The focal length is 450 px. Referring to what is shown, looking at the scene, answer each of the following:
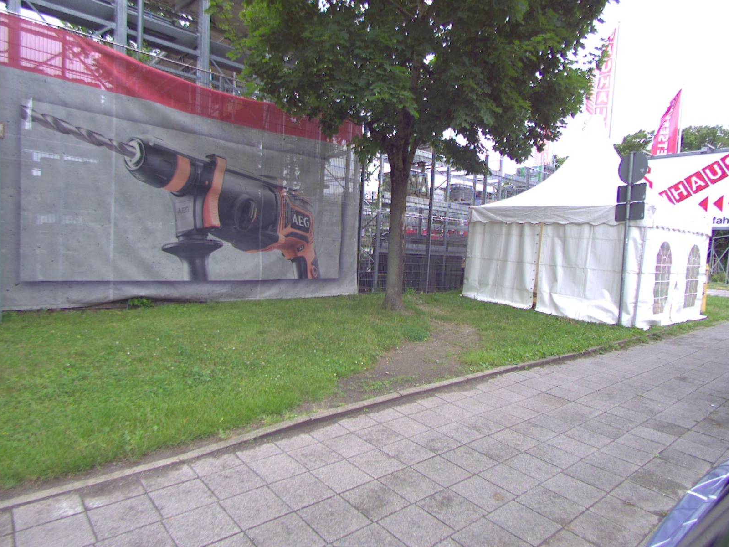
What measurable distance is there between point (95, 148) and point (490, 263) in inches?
347

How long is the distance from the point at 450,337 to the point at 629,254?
4.42 m

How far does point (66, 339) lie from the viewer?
4.94 metres

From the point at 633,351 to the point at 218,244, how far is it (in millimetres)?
7109

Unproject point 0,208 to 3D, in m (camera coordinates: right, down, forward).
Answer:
(-4.75, -0.81, 5.62)

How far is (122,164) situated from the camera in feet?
23.2

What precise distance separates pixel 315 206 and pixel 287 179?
85cm

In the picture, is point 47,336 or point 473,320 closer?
point 47,336

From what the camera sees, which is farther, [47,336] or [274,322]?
[274,322]

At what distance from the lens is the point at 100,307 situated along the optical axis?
23.1ft

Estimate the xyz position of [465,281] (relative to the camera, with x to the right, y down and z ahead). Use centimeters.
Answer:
(262, 21, 1193)

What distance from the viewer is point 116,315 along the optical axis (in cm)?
642

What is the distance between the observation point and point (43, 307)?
6500 mm

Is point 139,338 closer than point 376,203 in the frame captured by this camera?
Yes

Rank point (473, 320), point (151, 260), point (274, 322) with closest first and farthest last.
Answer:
point (274, 322)
point (151, 260)
point (473, 320)

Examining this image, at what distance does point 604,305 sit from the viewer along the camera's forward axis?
9.38m

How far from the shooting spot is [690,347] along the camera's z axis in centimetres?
776

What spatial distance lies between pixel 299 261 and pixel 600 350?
18.7 feet

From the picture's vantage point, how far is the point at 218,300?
27.1ft

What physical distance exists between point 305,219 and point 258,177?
1.33 meters

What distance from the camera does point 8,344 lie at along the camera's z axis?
4604mm

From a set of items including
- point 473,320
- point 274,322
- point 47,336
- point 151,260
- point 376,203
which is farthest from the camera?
point 376,203

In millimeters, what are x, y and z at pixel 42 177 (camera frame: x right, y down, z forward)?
(-4738, -1363, 6370)
